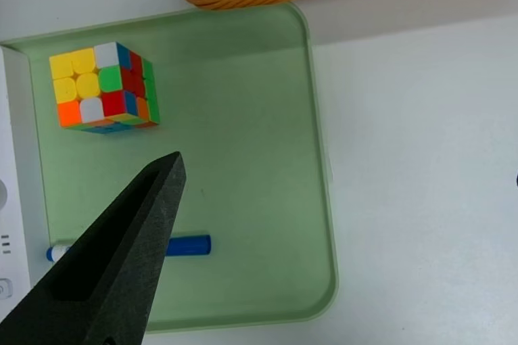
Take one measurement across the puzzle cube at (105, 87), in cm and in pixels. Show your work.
True span ≈ 7.6 cm
Opposite edges: (55, 96), (154, 80)
Span in pixels = √((154 - 55)² + (96 - 80)²) = 100 px
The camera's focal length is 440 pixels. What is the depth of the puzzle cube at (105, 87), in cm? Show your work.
Depth = focal length · true span / span in pixels = 440 · 7.6 / 100 = 33.4 cm
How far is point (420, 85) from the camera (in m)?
0.362
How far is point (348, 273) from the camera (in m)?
0.369
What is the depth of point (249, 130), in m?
0.375
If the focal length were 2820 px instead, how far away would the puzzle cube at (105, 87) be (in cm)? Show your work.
Depth = focal length · true span / span in pixels = 2820 · 7.6 / 100 = 214.3 cm
